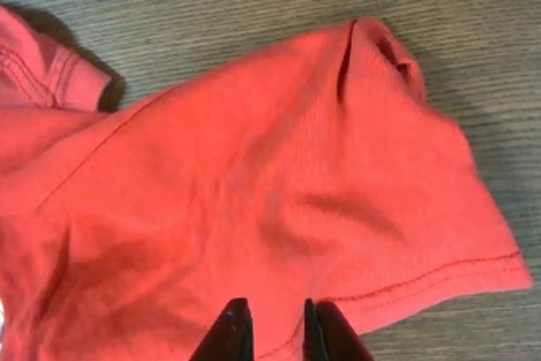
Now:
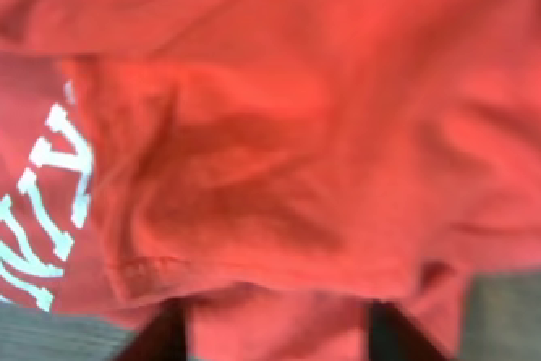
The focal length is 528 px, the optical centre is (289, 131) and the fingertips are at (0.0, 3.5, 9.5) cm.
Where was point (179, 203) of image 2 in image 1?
[80, 334]
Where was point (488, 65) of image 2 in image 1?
[308, 163]
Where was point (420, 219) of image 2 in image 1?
[286, 302]
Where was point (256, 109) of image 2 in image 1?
[137, 236]
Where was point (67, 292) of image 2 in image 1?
out of view
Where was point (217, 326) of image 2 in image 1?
out of view
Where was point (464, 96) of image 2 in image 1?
[296, 192]
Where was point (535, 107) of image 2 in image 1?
[354, 189]
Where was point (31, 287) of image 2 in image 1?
out of view
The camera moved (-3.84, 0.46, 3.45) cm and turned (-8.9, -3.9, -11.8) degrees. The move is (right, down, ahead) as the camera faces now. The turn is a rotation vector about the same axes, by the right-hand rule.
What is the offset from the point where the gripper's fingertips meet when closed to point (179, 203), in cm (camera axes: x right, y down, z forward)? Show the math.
In image 1: (80, 334)
Lens distortion: small
Without the rotation = (80, 334) rotated by (8.9, 3.9, 11.8) degrees = (101, 202)
Shift in x = 101 − 179 = -78 px
Pixels from centre = 101 − 289 = -188 px
Depth = (focal length × move right − pixels from centre × move ahead) ÷ shift = (528 × (-3.84) − (-188) × 3.45) ÷ (-78) = (-2027.52 − (-648.6)) ÷ (-78) = -1378.92 ÷ (-78) = 17.7 cm
Right of the camera = (x − centre x) × depth ÷ focal length = (179 − 289) × 17.7 ÷ 528 = -3.7 cm
Down from the camera = (y − centre y) × depth ÷ focal length = (203 − 131) × 17.7 ÷ 528 = 2.4 cm
Offset = (right, down, depth) − fingertips = (-3.7, 2.4, 17.7) − (0.0, 3.5, 9.5) = (-3.7, -1.1, 8.2) cm
Would the fingertips close on that exact spot? no
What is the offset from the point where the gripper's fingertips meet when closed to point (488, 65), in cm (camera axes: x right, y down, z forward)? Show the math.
In image 1: (308, 163)
Lens distortion: small
Without the rotation = (308, 163) rotated by (8.9, 3.9, 11.8) degrees = (345, 88)
Shift in x = 345 − 488 = -143 px
Pixels from centre = 345 − 289 = 56 px
Depth = (focal length × move right − pixels from centre × move ahead) ÷ shift = (528 × (-3.84) − 56 × 3.45) ÷ (-143) = (-2027.52 − 193.2) ÷ (-143) = -2220.72 ÷ (-143) = 15.5 cm
Right of the camera = (x − centre x) × depth ÷ focal length = (488 − 289) × 15.5 ÷ 528 = 5.8 cm
Down from the camera = (y − centre y) × depth ÷ focal length = (65 − 131) × 15.5 ÷ 528 = -1.9 cm
Offset = (right, down, depth) − fingertips = (5.8, -1.9, 15.5) − (0.0, 3.5, 9.5) = (5.8, -5.4, 6.0) cm
Would the fingertips close on that exact spot? no
